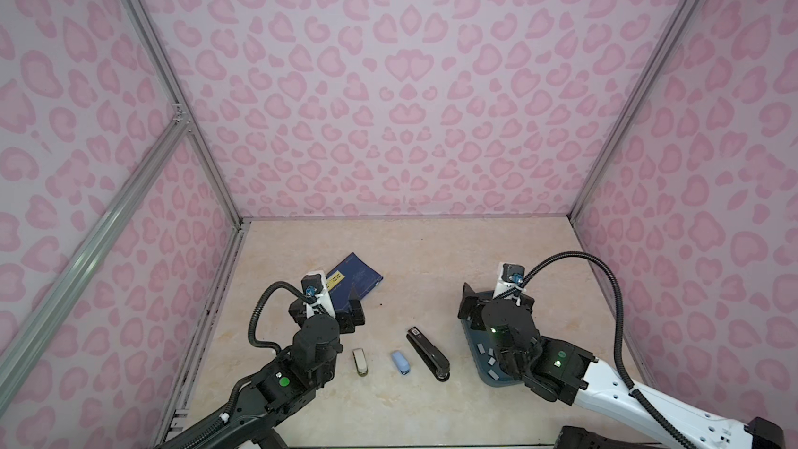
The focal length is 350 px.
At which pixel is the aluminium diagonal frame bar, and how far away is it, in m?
(108, 229), 0.673 m
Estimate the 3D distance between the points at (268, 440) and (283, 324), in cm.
35.3
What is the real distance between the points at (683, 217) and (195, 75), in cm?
123.7
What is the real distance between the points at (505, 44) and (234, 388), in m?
0.930
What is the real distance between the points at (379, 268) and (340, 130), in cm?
42.5
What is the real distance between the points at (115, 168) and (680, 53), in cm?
128.1
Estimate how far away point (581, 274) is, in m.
1.078
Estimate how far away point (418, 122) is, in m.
0.999
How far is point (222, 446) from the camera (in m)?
0.477
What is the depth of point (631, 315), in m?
1.000
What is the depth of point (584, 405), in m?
0.507
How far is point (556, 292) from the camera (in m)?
1.044
